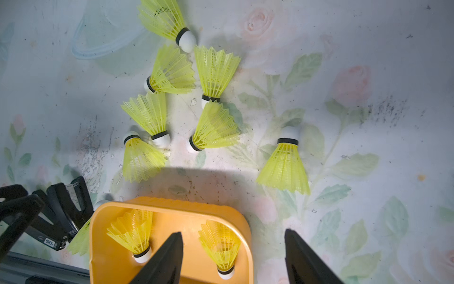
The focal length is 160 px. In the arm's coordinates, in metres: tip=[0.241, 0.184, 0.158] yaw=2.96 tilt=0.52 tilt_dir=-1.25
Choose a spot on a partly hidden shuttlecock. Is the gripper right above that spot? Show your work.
Partly hidden shuttlecock: at (130, 230)
Spot straight below the gripper: (256, 181)
Offset right in the image ≈ -0.192 m
Offset up in the image ≈ -0.075 m
Image right, in the arm's axes = (cos(yaw), sin(yaw)) = (cos(2.96), sin(2.96)) = (-0.984, 0.181)
Image up, in the arm's axes = (-sin(yaw), cos(yaw)) = (-0.181, -0.984)
Move = offset right × image right + offset up × image up = -0.192 × (-0.984, 0.181) + (-0.075) × (-0.181, -0.984) = (0.203, 0.039) m
New position = tip + move = (0.241, 0.184) + (0.203, 0.039) = (0.444, 0.223) m
Length of the move = √(0.203² + 0.039²) = 0.207 m
Lined up (within 0.02 m)? 0.207 ≥ 0.02, so no
